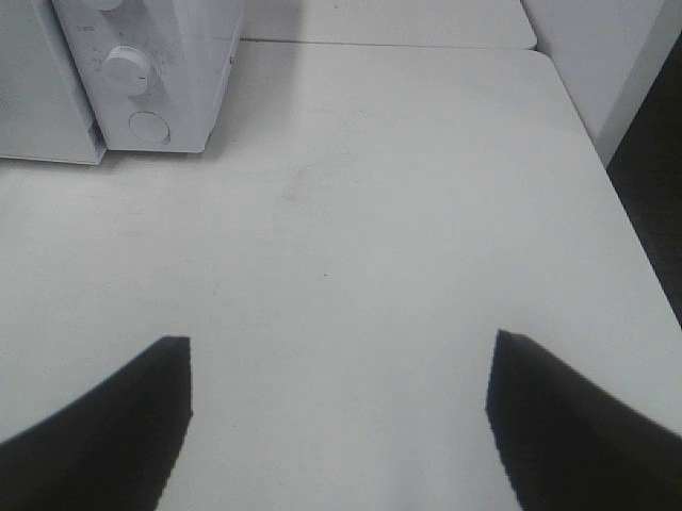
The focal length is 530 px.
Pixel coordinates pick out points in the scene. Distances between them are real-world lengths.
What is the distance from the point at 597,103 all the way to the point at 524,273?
0.828 feet

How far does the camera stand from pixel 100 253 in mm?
457

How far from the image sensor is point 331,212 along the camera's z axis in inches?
19.65

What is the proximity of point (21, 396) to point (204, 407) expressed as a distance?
0.413 feet

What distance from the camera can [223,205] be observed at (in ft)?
1.639

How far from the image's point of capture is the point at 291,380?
38.5cm

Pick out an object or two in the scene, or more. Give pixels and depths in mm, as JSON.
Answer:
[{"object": "microwave", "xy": [172, 65], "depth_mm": 451}]

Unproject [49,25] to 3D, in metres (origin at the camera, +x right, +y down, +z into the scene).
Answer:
(-0.231, -0.166, 0.426)

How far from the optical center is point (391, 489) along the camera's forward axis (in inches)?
13.33

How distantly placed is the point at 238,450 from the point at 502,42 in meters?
0.617

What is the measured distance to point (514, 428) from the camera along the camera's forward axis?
10.8 cm

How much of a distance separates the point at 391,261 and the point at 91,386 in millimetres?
250

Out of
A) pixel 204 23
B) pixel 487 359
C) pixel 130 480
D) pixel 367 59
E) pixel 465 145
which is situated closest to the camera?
pixel 130 480

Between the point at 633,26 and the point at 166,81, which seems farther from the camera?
the point at 633,26

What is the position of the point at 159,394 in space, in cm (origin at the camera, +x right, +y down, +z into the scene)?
(-3.3, 2.9, 9.8)

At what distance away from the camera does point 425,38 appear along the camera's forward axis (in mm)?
721

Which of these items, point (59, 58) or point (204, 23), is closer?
point (59, 58)

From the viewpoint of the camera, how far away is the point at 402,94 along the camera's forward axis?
63.3cm
